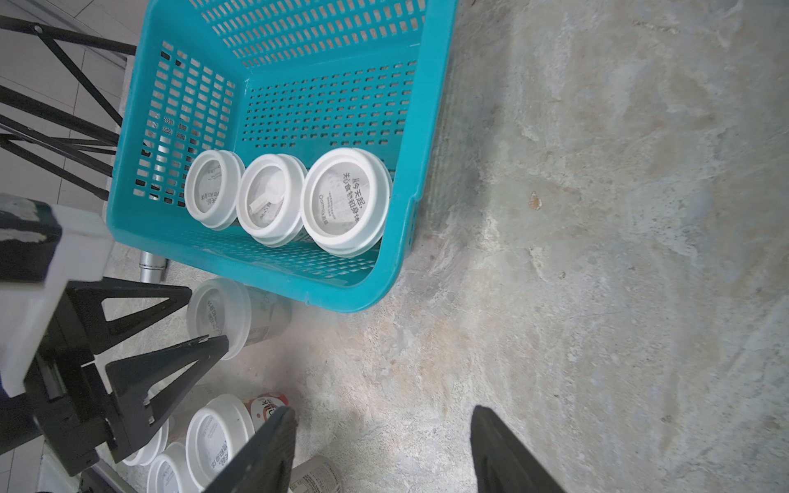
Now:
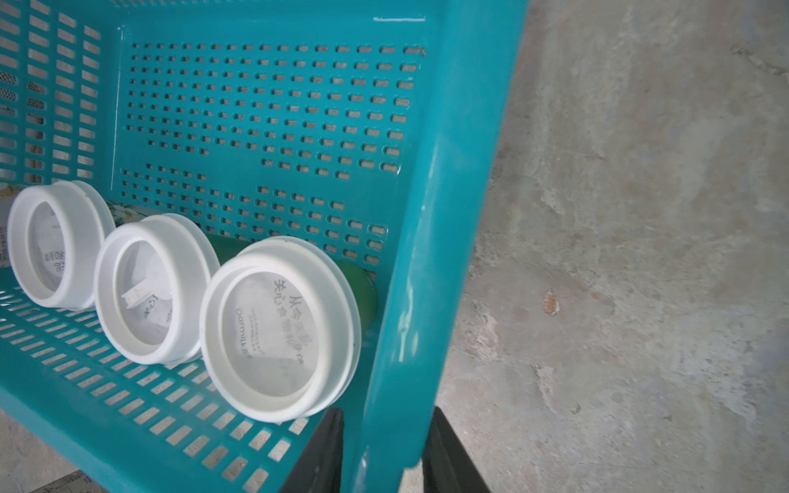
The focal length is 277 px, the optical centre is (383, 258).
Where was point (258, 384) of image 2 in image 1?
[336, 236]
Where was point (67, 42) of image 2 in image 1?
[217, 89]
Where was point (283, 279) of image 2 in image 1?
[348, 169]
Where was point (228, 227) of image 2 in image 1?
hidden
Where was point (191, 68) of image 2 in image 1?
[288, 96]
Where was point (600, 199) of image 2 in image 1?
[561, 126]
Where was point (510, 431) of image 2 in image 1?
[514, 302]
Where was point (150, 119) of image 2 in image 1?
[258, 132]
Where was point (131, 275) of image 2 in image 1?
[255, 193]
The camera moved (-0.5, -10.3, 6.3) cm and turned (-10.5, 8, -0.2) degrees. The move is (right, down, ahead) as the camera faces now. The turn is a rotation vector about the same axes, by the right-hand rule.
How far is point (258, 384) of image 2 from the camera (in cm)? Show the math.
In image 1: (336, 236)
Lens distortion: small, but non-square pixels can throw off triangulation
Estimated depth ≈ 12.3 cm
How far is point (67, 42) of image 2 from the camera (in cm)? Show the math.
In image 1: (217, 89)
Lens distortion: small, but non-square pixels can throw off triangulation
Estimated depth ≈ 22.9 cm
